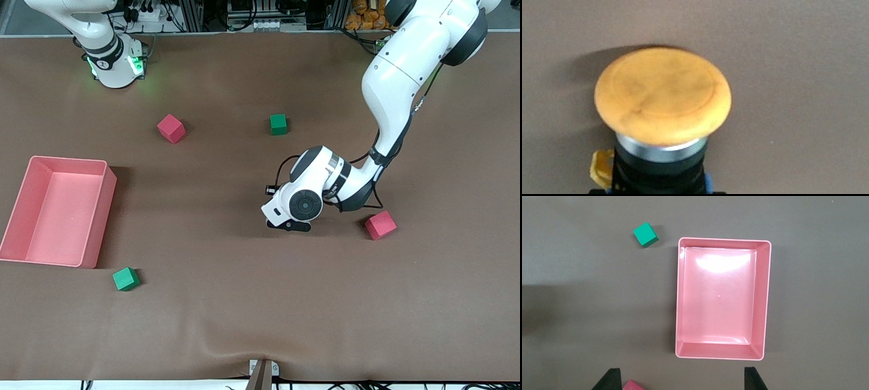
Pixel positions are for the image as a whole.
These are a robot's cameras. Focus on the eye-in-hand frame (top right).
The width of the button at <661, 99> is 0.038 m.
